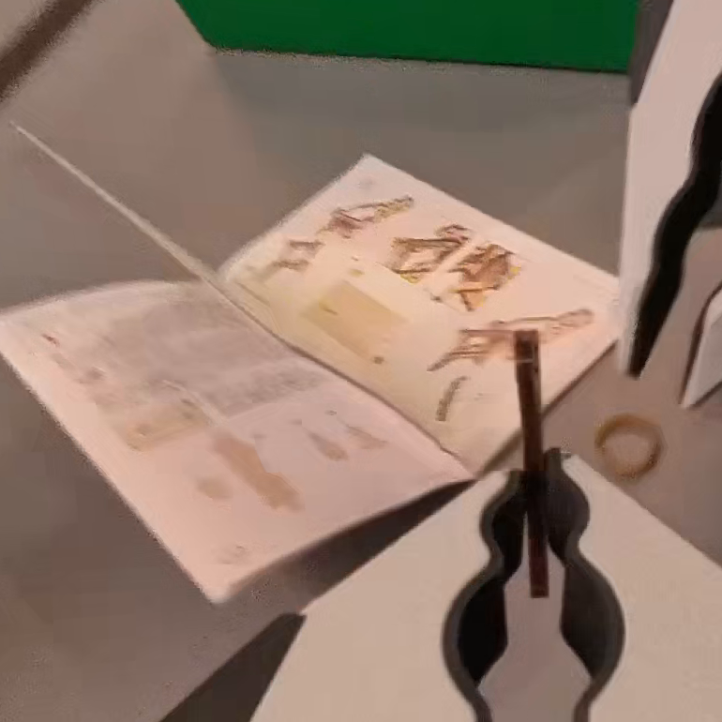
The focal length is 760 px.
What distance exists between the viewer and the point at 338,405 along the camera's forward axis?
0.265 m

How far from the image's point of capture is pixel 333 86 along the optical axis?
16.72 inches

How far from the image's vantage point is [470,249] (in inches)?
12.07

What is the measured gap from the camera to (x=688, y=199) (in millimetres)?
185

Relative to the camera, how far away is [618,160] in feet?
1.017

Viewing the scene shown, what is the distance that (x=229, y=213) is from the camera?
386 millimetres

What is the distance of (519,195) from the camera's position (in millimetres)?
318

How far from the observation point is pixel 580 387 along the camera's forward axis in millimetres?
244

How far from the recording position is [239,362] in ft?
0.937
